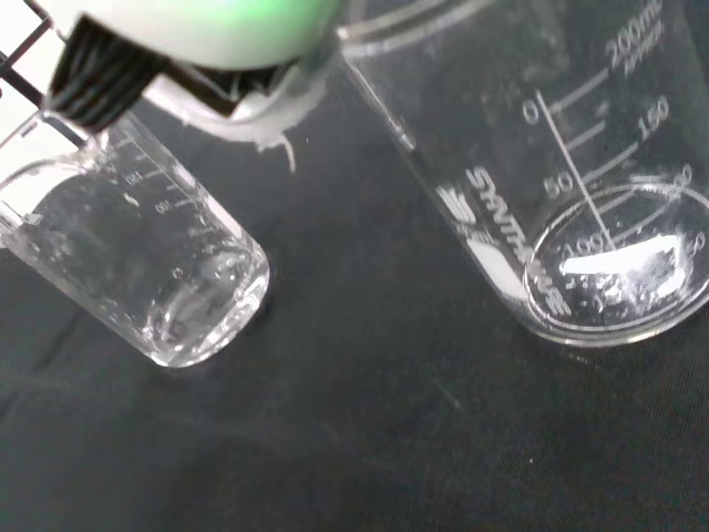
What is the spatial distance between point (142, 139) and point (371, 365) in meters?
0.109

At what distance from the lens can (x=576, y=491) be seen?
151 mm

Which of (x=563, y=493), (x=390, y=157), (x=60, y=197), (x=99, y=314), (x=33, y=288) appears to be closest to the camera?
(x=563, y=493)

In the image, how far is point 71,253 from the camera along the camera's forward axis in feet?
0.770

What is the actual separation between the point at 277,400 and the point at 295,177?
13.4 cm

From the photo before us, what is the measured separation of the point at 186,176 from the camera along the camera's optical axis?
249 mm

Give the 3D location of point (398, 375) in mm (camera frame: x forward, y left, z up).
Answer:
(203, -12, -33)

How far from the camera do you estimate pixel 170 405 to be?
0.847ft

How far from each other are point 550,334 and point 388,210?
102mm

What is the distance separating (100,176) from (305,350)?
9.0cm

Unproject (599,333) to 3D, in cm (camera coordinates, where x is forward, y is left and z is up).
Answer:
(16.8, -6.0, -1.6)

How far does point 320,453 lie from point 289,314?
0.068m

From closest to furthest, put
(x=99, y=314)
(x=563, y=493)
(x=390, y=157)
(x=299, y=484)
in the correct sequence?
1. (x=563, y=493)
2. (x=299, y=484)
3. (x=99, y=314)
4. (x=390, y=157)

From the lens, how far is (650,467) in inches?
5.72

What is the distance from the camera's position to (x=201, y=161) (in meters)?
0.410

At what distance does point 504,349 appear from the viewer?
0.187 m

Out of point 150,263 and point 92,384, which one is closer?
point 150,263

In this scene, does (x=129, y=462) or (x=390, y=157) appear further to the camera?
(x=390, y=157)

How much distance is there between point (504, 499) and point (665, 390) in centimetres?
4.4

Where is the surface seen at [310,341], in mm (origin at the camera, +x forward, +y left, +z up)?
(237, 16, -26)

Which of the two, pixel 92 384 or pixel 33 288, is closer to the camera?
pixel 92 384

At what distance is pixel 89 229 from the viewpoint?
0.233 m

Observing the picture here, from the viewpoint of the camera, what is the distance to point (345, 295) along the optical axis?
0.798 feet
